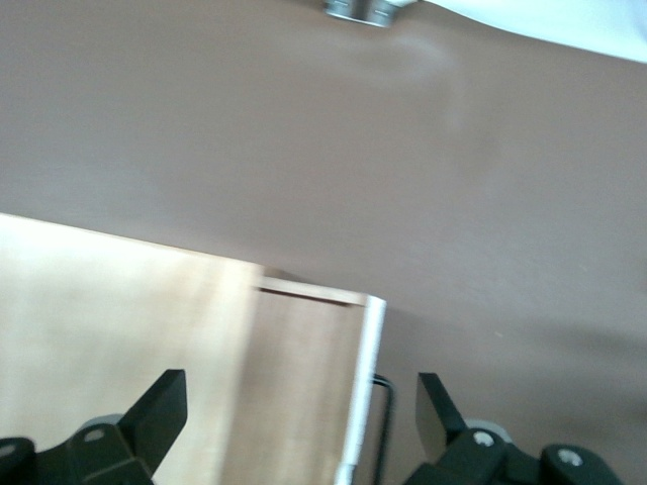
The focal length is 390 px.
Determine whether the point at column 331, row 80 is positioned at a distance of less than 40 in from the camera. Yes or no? yes
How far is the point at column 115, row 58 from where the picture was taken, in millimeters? 536
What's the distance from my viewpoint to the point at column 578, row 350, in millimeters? 537
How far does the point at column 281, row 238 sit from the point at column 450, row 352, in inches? 10.8
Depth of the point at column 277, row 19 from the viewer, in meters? 0.553
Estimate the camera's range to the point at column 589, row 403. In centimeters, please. 53.2
